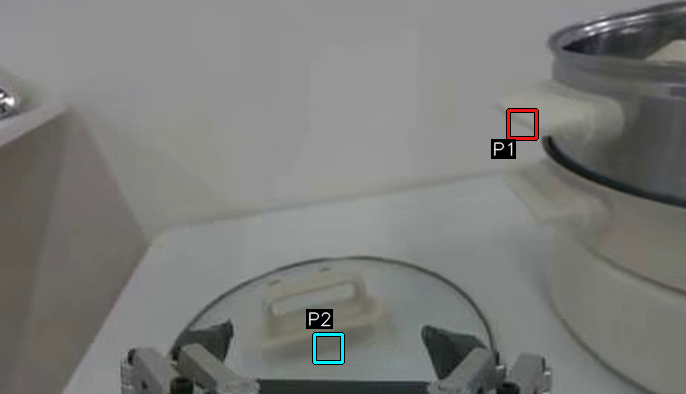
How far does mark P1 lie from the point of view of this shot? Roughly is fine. around 0.31 meters
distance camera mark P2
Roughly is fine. around 0.42 meters
